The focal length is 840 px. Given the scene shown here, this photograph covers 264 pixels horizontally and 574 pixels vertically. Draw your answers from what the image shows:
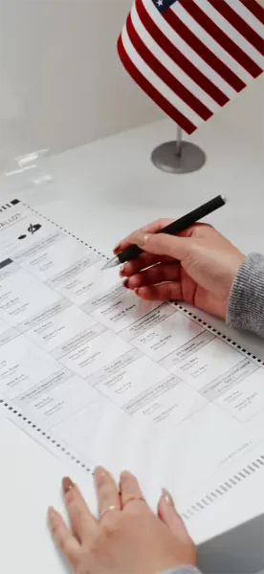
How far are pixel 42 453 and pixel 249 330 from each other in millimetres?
295

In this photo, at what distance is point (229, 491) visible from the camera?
842mm

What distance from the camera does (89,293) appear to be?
1.05 meters

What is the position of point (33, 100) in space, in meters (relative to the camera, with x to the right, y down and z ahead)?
(-0.14, -0.27, 1.23)

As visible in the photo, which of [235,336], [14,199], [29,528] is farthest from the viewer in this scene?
[14,199]

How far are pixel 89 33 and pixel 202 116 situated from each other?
0.21 m

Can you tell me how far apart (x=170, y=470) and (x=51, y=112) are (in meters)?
0.62

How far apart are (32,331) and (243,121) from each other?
0.58 meters

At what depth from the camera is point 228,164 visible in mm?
1283

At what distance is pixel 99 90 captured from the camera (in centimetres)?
129

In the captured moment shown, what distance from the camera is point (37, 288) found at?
1.06 metres

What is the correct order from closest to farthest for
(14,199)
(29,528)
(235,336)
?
(29,528)
(235,336)
(14,199)

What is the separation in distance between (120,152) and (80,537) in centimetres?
68

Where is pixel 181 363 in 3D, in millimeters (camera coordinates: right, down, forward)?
(57, 88, 965)

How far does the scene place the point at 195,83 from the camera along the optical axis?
3.83 ft

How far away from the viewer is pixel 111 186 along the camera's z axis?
1235mm

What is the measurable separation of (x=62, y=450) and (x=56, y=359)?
0.42 feet

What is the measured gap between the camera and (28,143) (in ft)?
4.13

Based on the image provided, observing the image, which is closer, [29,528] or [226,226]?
[29,528]

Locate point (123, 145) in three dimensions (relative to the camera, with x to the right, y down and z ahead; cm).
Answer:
(-1, -22, 132)

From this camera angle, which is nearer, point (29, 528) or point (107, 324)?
point (29, 528)

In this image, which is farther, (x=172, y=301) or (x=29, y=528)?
(x=172, y=301)

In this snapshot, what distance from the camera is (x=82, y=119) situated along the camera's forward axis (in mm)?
1295
